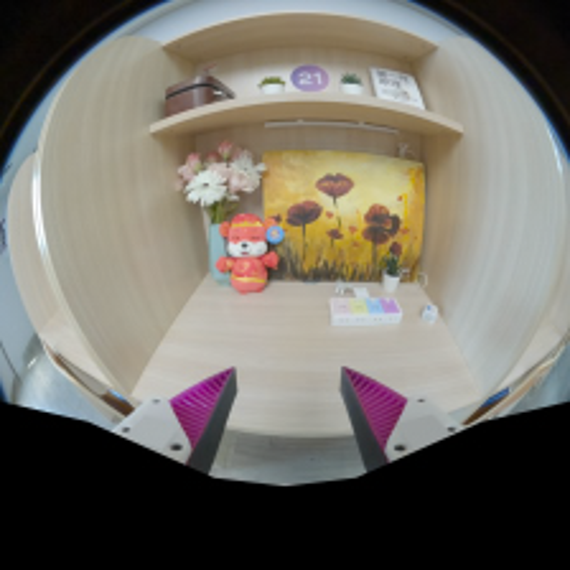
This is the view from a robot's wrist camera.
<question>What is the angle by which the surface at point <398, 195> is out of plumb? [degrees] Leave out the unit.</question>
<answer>11</answer>
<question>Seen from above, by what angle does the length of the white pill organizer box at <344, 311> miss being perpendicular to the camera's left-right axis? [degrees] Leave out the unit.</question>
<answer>84</answer>
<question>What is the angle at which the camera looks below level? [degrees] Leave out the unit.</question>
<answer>32</answer>
